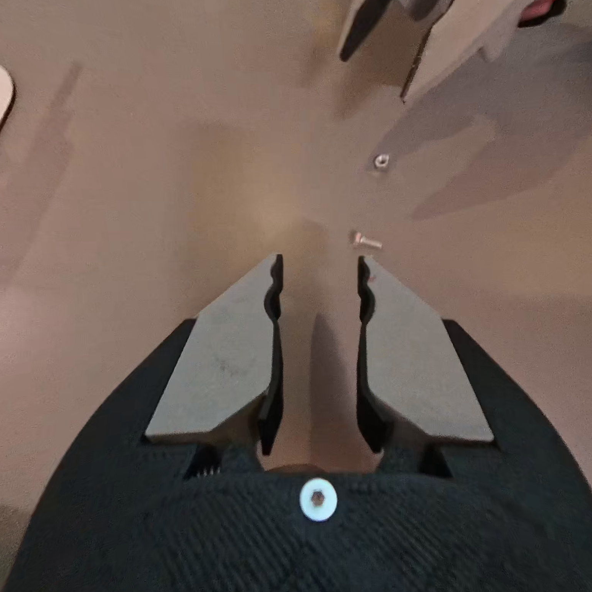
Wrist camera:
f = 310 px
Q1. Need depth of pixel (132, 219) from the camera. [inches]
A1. around 9 inches

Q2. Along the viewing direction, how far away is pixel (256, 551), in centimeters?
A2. around 5 centimeters

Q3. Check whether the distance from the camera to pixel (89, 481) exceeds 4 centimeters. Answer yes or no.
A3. yes

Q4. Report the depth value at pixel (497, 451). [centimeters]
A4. around 6 centimeters

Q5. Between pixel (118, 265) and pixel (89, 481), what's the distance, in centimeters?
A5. around 21 centimeters

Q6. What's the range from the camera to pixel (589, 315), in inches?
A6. around 7 inches

